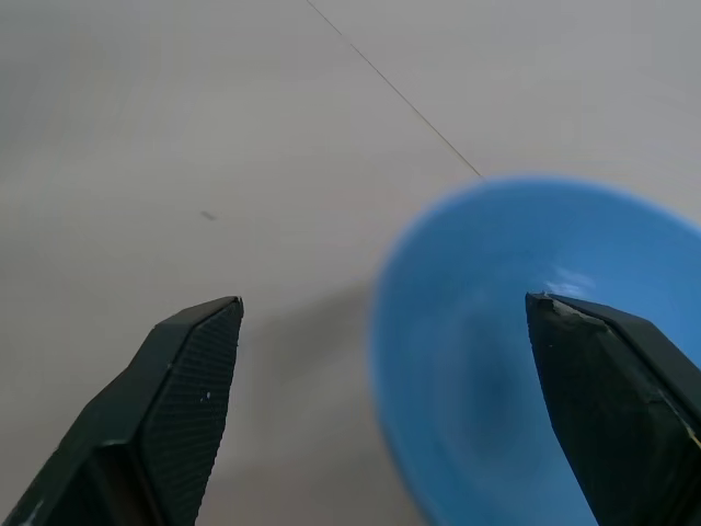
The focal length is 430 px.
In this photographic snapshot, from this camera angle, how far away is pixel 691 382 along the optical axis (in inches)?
2.40

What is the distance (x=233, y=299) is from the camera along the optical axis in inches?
3.89

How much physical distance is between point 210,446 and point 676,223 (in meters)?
0.160

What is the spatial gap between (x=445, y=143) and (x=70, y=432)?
0.715ft

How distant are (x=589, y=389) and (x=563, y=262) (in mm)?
85

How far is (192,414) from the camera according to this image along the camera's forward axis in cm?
7.1

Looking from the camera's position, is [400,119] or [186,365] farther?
[400,119]

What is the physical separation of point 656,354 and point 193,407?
74 mm

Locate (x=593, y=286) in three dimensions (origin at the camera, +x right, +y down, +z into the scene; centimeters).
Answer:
(8.8, 0.8, 15.1)

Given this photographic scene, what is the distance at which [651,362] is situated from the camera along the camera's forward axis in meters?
0.064

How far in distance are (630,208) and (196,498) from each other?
0.155m

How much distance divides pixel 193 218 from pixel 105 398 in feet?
0.435

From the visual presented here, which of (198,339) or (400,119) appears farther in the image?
(400,119)

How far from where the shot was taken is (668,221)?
5.74 inches

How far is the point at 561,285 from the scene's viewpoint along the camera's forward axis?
0.149 metres

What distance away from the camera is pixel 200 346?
0.077 meters

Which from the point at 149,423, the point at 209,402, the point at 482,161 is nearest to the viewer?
the point at 149,423

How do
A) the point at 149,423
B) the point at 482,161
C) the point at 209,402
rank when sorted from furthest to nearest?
the point at 482,161
the point at 209,402
the point at 149,423

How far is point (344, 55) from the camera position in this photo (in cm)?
27.7

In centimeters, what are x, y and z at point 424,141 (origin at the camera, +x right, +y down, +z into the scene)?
(4.3, -6.5, 23.4)

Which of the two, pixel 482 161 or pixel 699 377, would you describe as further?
pixel 482 161

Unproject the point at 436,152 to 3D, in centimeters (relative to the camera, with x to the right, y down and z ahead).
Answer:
(4.9, -5.8, 22.9)

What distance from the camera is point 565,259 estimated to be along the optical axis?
5.89 inches
